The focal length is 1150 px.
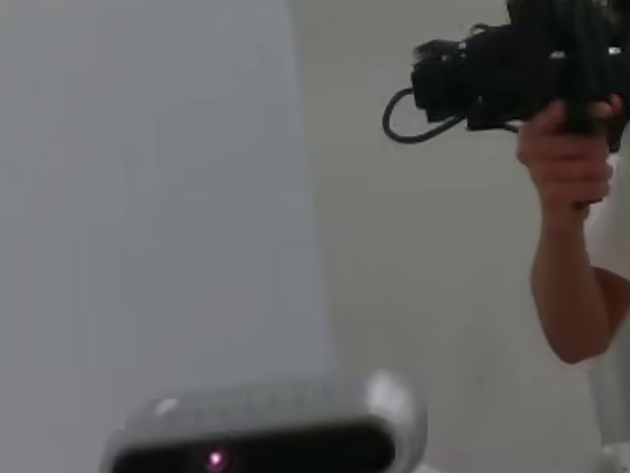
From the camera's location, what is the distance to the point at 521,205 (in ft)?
5.809

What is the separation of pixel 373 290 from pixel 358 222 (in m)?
0.115

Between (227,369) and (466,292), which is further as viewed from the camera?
(466,292)

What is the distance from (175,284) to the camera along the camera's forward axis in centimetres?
88.2

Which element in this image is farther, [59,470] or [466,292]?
[466,292]

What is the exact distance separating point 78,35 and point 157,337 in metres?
0.265

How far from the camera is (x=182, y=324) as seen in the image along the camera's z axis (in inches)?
34.36

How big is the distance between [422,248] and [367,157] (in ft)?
0.585

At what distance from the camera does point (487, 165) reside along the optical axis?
1.804 m

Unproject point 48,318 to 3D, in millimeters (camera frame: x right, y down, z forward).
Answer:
(-202, 63, 873)

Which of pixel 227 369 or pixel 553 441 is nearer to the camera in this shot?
pixel 227 369

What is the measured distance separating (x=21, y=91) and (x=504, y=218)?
3.293 feet

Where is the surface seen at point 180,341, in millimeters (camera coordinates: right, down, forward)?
(-101, 79, 868)

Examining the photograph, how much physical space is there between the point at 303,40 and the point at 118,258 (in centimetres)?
109.7

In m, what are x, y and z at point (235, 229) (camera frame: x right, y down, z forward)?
(-0.062, -0.005, 0.897)

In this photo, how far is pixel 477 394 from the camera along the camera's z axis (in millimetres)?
1655

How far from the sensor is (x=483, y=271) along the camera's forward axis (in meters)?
1.752

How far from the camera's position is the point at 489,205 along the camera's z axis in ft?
5.861

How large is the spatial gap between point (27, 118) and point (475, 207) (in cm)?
99.1

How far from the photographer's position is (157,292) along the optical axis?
88.0cm

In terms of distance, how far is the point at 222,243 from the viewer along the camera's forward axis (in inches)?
35.18
